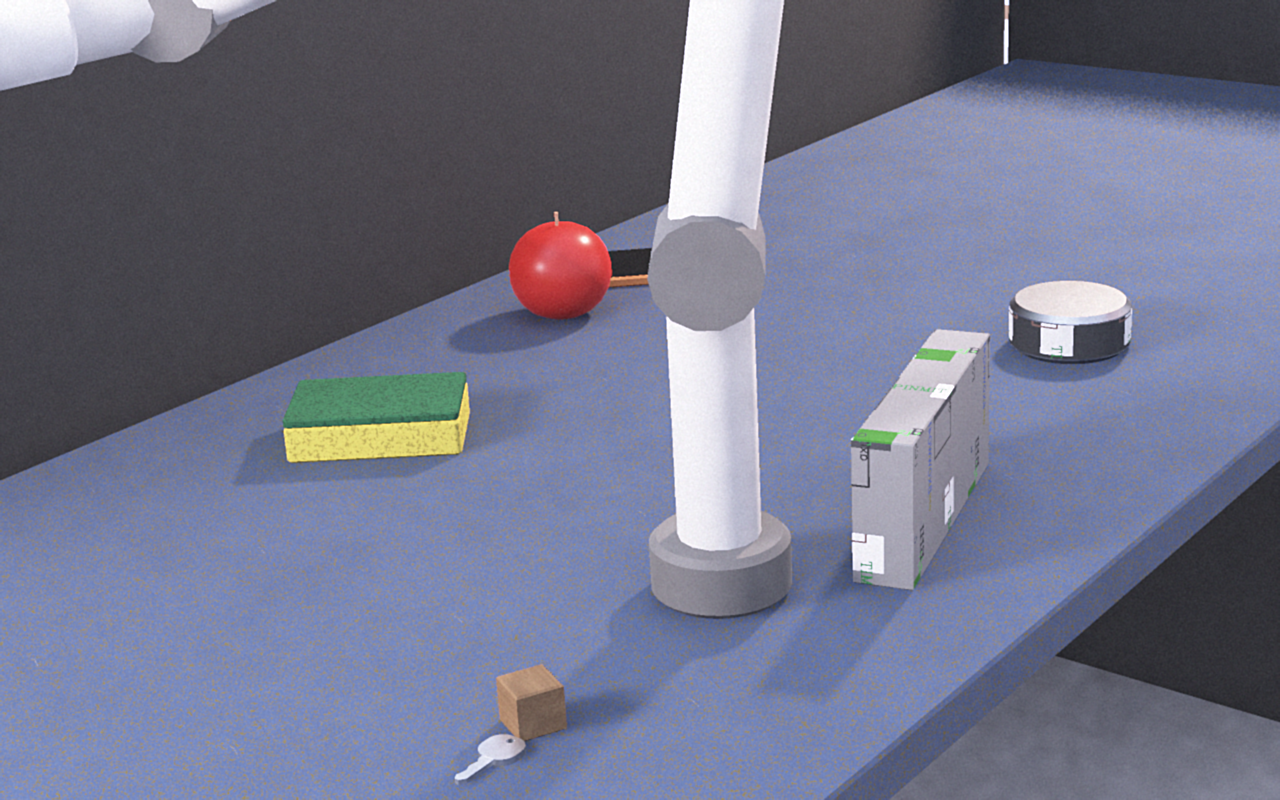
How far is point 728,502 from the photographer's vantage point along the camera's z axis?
3.554 ft

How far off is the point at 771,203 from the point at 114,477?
0.714m

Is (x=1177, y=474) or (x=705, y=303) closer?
(x=705, y=303)

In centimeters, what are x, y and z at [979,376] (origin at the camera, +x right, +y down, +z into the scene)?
(20.3, -1.4, 121.6)

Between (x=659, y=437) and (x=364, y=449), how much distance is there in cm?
19.2

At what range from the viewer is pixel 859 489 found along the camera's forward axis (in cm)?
110.2

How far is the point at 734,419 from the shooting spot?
1068 mm

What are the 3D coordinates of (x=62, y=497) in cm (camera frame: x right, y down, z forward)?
(-36.8, 6.2, 129.3)

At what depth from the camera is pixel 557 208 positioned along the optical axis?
175.5 cm

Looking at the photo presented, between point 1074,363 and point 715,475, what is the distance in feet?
1.414

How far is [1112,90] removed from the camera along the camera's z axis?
2.135 meters

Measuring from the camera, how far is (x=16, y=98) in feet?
4.293

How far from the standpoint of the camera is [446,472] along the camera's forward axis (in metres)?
1.297

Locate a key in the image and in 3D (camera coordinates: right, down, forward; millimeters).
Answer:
[494, 755], at (-70, 170, 971)

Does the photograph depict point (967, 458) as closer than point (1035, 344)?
Yes

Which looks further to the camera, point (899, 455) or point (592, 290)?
point (592, 290)

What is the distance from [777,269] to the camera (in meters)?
1.642

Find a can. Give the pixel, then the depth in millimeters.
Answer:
[1070, 322], 1400 millimeters

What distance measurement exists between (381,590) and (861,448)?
0.928 feet
